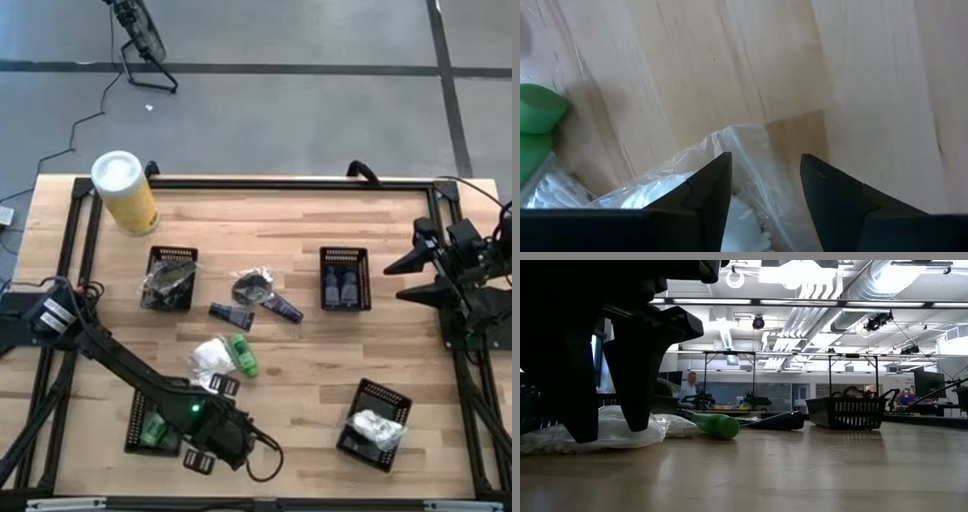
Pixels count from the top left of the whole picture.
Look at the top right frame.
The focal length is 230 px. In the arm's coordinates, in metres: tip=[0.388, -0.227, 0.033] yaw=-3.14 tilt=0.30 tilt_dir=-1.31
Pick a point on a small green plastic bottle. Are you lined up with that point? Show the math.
Small green plastic bottle: at (535, 119)
Going straight down, the gripper lands at: (766, 162)
Gap right in the image ≈ -0.120 m
Gap up in the image ≈ 0.022 m
Image right, in the arm's axes = (cos(yaw), sin(yaw)) = (cos(-3.14), sin(-3.14)) = (-1.000, -0.002)
Image up, in the arm's axes = (-sin(yaw), cos(yaw)) = (0.002, -1.000)
Move = gap right × image right + gap up × image up = -0.120 × (-1.000, -0.002) + 0.022 × (0.002, -1.000) = (0.120, -0.022) m
Target = tip + move = (0.388, -0.227) + (0.120, -0.022) = (0.508, -0.249) m
Distance to move = √(0.120² + (-0.022)²) = 0.122 m
Lined up (within 0.02 m)? 0.122 ≥ 0.02, so no
